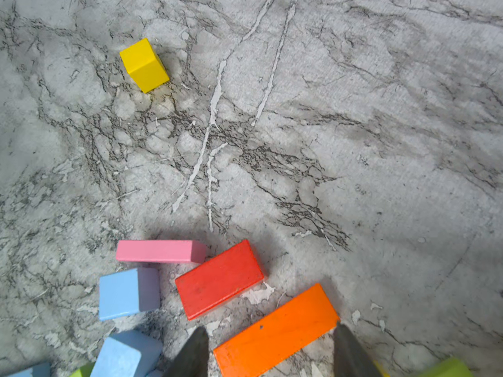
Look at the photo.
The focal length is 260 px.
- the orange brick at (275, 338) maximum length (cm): 8.9
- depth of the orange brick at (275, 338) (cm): 18.6
